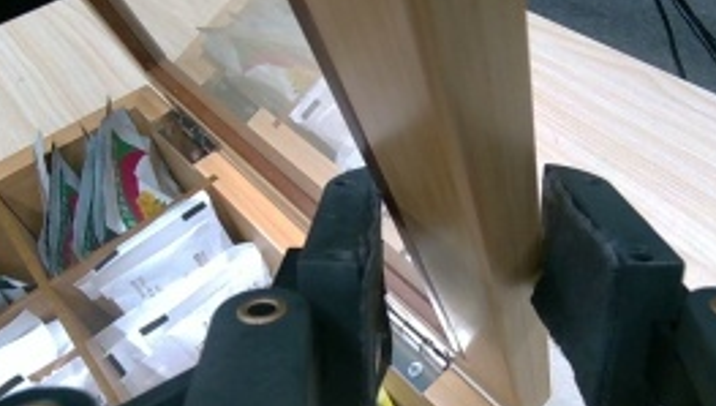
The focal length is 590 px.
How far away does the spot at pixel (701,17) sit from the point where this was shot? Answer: 1.389 m.
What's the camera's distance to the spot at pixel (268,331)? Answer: 0.065 m.
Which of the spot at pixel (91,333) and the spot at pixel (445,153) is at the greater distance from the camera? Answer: The spot at pixel (91,333).
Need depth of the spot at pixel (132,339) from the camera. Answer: 0.213 m.
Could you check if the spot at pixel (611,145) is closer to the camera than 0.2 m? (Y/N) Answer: N.
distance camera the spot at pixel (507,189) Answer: 0.078 m.
